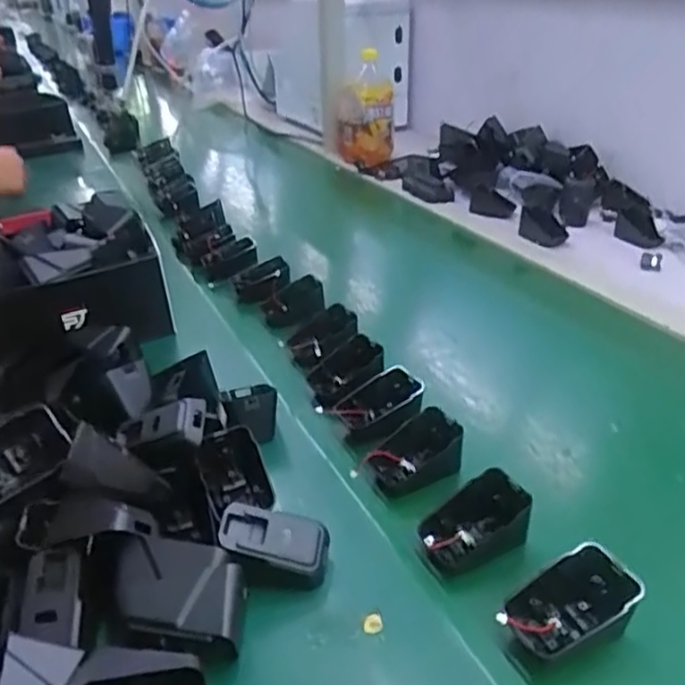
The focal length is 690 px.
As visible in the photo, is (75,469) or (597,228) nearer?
(75,469)

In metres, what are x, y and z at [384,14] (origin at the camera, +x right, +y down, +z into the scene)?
(0.092, -0.710, 1.500)

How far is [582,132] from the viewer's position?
1.53 metres

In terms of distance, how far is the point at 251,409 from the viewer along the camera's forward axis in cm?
54.3

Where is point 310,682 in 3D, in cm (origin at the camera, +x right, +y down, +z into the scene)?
(-1.7, 18.0, 36.5)

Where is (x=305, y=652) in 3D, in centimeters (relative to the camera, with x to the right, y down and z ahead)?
(-2.1, 17.1, 38.3)

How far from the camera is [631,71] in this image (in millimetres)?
1444

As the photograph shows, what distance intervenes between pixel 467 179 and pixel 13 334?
75.3cm

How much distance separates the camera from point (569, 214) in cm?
99.4

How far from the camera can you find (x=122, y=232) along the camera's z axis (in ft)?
2.50

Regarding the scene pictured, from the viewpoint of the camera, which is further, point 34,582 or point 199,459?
point 199,459

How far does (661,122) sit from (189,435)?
4.777 feet

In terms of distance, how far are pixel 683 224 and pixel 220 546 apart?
782mm

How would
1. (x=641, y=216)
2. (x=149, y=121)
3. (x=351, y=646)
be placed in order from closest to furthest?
(x=351, y=646) → (x=641, y=216) → (x=149, y=121)

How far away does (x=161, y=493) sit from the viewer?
42.4cm

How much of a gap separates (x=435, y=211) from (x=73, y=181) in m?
0.73

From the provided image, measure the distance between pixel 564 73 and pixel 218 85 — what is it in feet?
3.90

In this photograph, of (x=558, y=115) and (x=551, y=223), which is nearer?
(x=551, y=223)

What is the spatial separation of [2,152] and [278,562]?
0.86 meters

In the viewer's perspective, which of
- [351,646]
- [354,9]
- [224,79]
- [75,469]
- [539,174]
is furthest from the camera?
[224,79]

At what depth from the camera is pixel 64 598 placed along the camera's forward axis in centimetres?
39.3

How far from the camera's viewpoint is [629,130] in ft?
5.06

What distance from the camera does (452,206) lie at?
112.0cm
